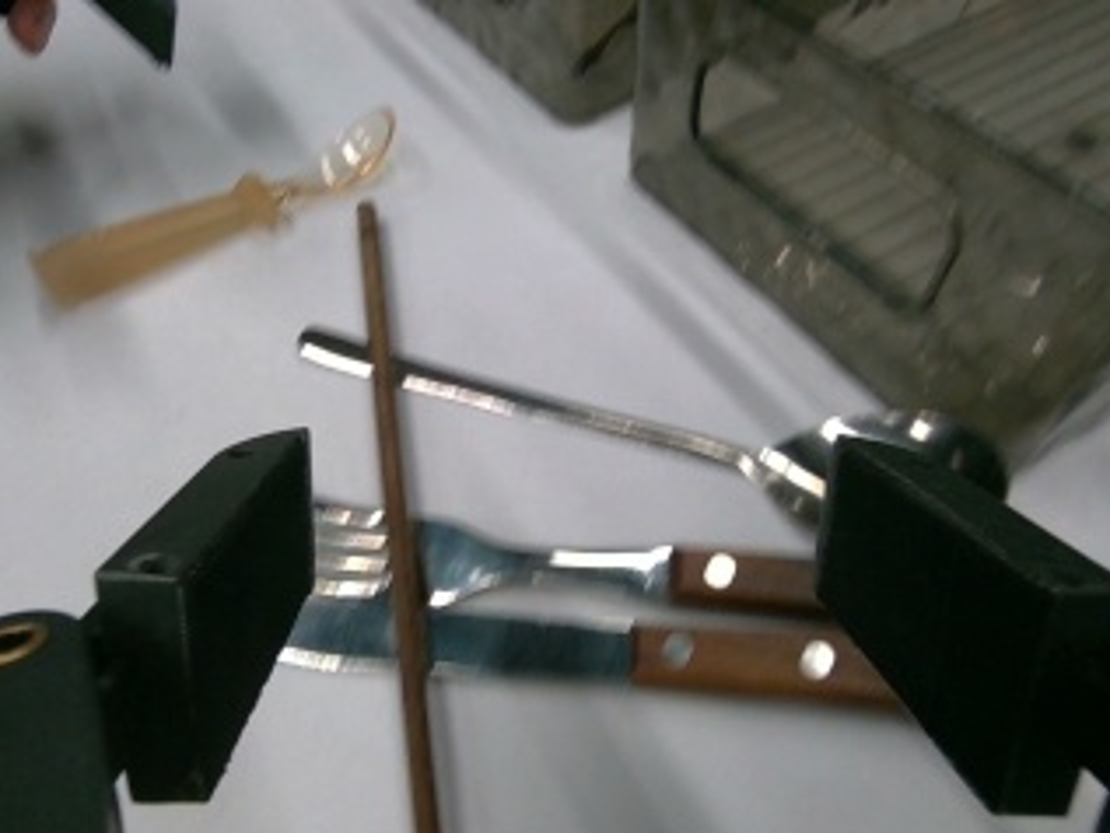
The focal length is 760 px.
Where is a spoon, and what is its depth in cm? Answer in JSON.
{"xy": [89, 264], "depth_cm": 24.0}
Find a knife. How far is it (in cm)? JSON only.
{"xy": [807, 663], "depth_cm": 15.0}
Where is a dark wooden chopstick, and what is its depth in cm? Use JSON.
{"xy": [411, 621], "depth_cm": 17.0}
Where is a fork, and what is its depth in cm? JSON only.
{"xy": [719, 579], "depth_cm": 16.3}
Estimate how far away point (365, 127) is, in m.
0.287
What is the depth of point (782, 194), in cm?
19.1
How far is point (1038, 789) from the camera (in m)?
0.069
